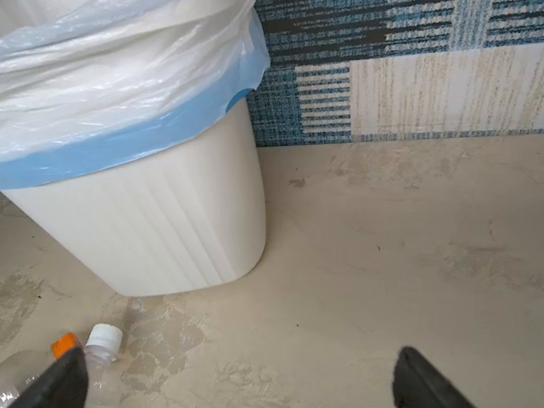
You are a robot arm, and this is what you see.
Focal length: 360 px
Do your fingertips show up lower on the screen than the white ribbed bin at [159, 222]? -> Yes.
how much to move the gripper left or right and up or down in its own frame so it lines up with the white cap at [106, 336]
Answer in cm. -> Move the gripper 12.8 centimetres to the left and 20.5 centimetres down.
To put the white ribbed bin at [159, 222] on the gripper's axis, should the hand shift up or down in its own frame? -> Go down.
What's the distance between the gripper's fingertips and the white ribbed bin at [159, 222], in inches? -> approx 8.7 inches
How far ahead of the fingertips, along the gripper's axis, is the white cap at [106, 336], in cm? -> Around 18.3 centimetres forward.
